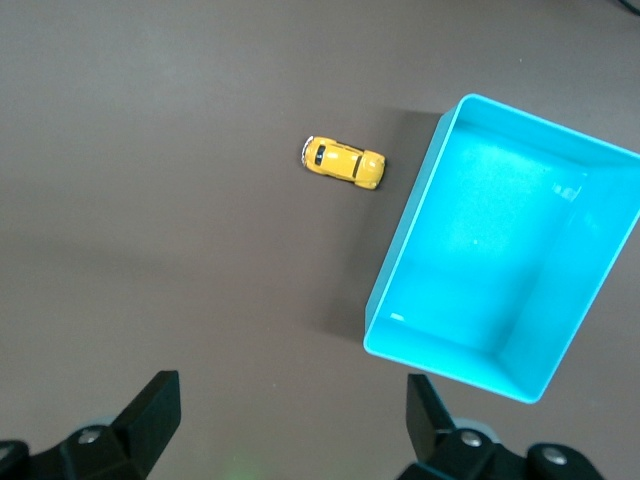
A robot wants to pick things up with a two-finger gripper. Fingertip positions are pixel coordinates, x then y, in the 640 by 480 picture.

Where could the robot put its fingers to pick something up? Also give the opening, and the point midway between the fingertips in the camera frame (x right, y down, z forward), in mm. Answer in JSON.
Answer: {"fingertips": [[336, 185], [351, 137]], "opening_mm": 65, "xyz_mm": [28, -107, 516]}

